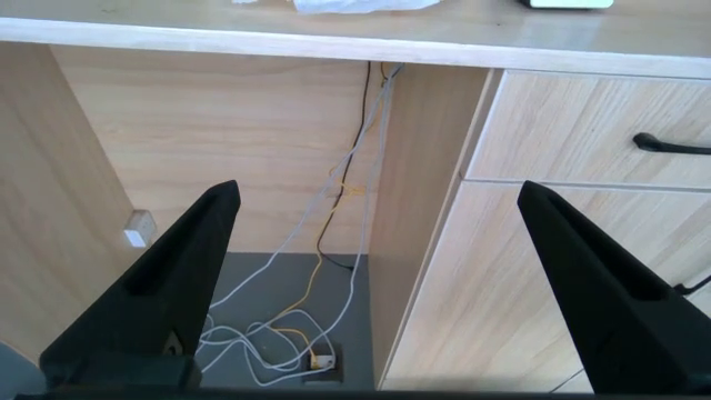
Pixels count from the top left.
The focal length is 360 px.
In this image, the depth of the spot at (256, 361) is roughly 107.6 cm.
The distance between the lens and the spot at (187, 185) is 106.7 cm.
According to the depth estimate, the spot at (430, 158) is 52.3 cm from the camera.
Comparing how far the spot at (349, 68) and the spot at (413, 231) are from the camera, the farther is the spot at (349, 68).
